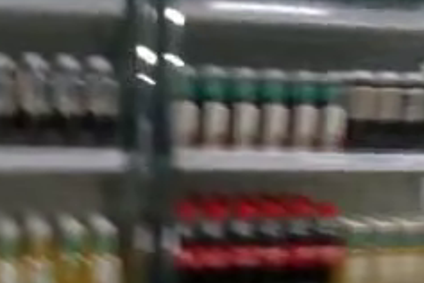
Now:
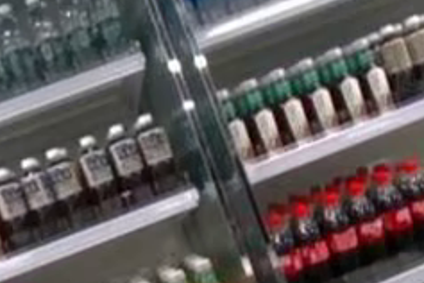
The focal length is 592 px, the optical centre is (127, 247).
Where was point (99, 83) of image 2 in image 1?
[72, 8]
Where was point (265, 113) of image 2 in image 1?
[218, 106]
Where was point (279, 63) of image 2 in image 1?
[251, 62]
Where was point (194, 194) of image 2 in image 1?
[122, 157]
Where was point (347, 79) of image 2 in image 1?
[308, 106]
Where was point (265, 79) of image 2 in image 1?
[232, 73]
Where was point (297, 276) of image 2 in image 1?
[191, 273]
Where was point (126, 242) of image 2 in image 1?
[42, 176]
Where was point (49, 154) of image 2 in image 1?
out of view
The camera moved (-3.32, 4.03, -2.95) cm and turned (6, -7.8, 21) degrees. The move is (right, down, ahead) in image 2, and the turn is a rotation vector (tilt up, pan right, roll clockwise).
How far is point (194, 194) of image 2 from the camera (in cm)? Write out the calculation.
In image 1: (122, 157)
Lens distortion: small
Without the rotation = (122, 157) rotated by (-6, 7.8, -21) degrees = (180, 211)
Shift in y = 211 - 194 = 17 px
Pixels from centre = 211 - 247 = -36 px
Depth = (focal length · move down - pixels from centre · move ahead) / shift = (592 · 4.03 - (-36) · (-2.95)) / 17 = (2385.76 - 106.2) / 17 = 2279.56 / 17 = 134.1 cm
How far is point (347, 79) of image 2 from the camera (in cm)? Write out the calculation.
In image 1: (308, 106)
Lens distortion: small
Without the rotation = (308, 106) rotated by (-6, 7.8, -21) degrees = (339, 93)
Shift in y = 93 - 79 = 14 px
Pixels from centre = 93 - 247 = -154 px
Depth = (focal length · move down - pixels from centre · move ahead) / shift = (592 · 4.03 - (-154) · (-2.95)) / 14 = (2385.76 - 454.3) / 14 = 1931.46 / 14 = 138.0 cm
